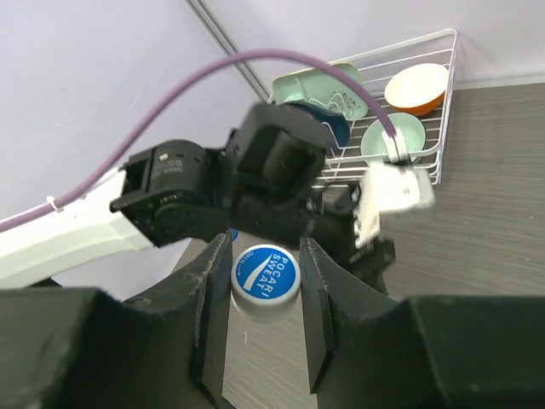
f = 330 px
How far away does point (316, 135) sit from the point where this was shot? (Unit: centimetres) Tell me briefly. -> Approximately 25.6 cm.
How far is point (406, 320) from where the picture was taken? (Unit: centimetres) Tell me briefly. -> About 4.0 cm.
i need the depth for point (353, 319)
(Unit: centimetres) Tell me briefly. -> 5.8 cm, roughly.
